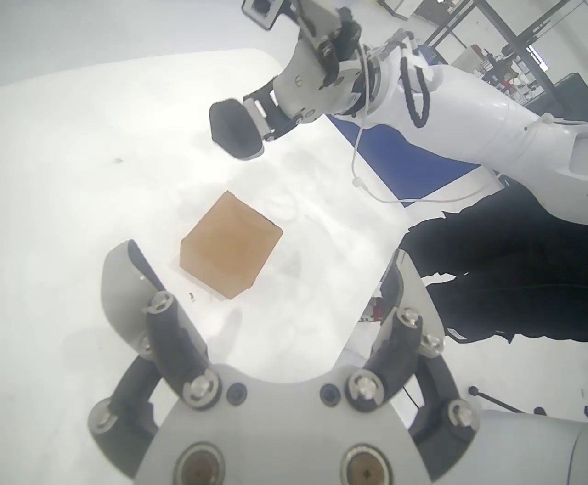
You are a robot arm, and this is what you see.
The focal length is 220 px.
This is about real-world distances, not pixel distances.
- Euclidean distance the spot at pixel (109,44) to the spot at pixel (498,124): 184.6 cm
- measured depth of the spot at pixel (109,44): 113.7 cm
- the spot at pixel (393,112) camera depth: 25.6 cm
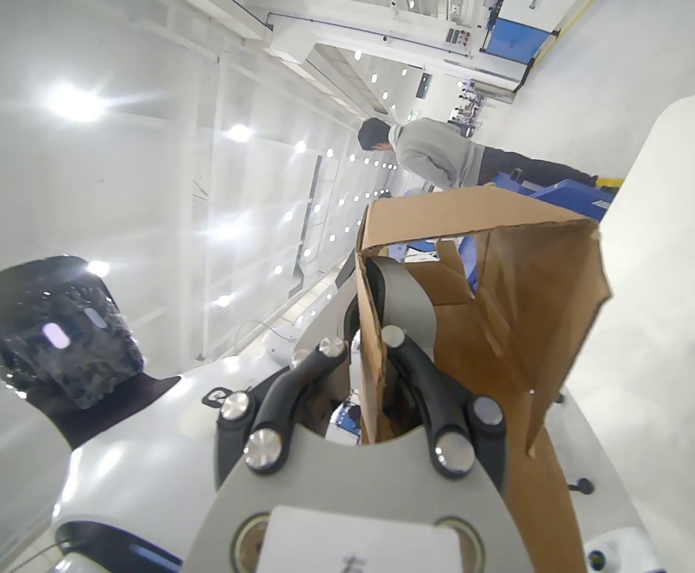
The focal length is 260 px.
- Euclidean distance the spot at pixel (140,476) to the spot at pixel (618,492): 59.4 cm
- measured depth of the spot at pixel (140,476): 23.0 cm
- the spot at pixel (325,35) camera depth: 436.0 cm
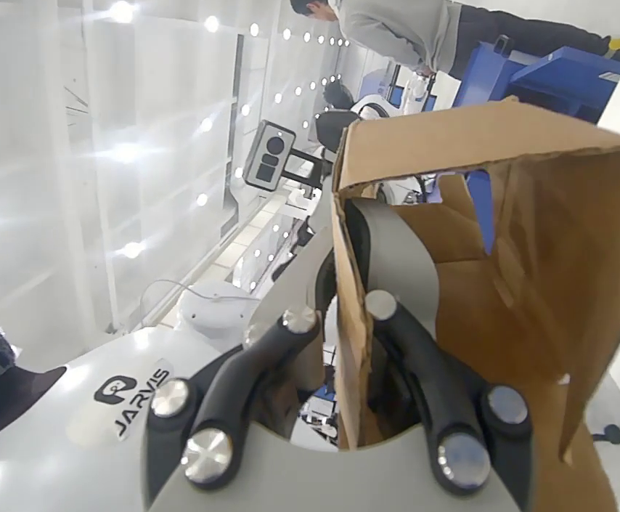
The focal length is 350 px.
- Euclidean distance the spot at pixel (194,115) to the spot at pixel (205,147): 52.5 cm
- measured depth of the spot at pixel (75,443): 29.5 cm
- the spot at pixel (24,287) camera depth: 369.9 cm
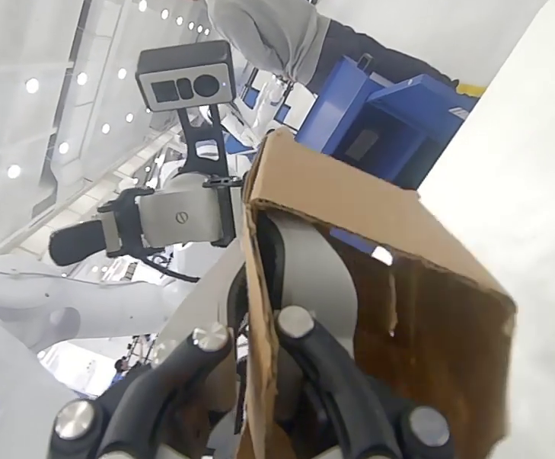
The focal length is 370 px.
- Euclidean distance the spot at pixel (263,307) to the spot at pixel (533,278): 46.8 cm
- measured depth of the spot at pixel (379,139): 133.8 cm
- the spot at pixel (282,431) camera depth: 9.2 cm
